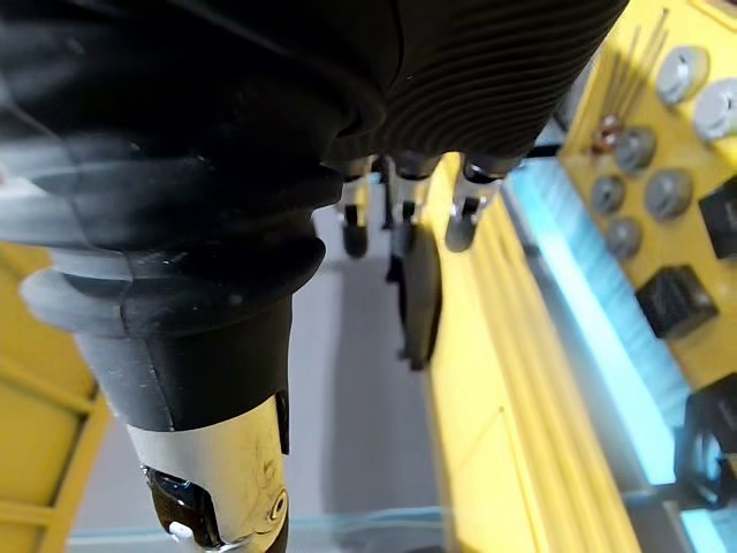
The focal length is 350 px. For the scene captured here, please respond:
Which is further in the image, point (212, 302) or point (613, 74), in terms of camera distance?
point (613, 74)

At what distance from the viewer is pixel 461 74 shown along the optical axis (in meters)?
0.065

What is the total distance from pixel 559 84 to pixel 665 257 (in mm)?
751

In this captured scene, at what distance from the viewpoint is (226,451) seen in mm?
73

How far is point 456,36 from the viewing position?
58 millimetres

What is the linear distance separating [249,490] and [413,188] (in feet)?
0.392

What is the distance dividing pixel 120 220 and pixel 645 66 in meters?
0.909

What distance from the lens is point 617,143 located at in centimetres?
72.1

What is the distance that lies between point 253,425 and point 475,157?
0.092 m

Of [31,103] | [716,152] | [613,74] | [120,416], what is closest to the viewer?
[31,103]

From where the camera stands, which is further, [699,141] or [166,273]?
[699,141]

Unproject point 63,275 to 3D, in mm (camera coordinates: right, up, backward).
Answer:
(-47, 2, -55)

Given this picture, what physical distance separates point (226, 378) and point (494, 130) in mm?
80

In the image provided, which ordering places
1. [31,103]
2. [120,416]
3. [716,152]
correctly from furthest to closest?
[716,152]
[120,416]
[31,103]

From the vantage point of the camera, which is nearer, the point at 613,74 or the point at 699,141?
the point at 699,141

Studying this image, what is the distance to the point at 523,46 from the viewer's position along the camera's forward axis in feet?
0.205

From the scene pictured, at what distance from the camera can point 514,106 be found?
0.075 m

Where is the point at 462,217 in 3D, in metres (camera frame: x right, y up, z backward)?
(0.045, 0.032, -0.155)

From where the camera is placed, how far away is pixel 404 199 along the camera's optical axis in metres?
0.154

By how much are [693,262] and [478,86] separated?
720mm

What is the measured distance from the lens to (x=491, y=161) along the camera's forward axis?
0.107m

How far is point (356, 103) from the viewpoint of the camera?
0.188 ft

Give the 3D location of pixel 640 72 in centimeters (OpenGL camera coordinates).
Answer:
(52.6, 40.9, -65.2)
